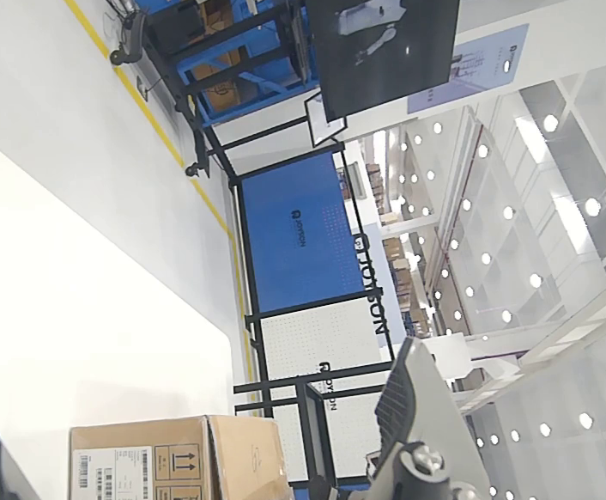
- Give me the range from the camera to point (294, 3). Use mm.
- Approximately 2574 millimetres.
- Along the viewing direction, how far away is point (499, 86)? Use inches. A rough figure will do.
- Approximately 158 inches.
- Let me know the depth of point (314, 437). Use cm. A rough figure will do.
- Approximately 116 centimetres.
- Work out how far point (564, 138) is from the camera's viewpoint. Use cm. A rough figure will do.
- Approximately 524 centimetres.
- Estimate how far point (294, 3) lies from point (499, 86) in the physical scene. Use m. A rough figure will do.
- Approximately 2.19 metres.
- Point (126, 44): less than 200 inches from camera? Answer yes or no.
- Yes.
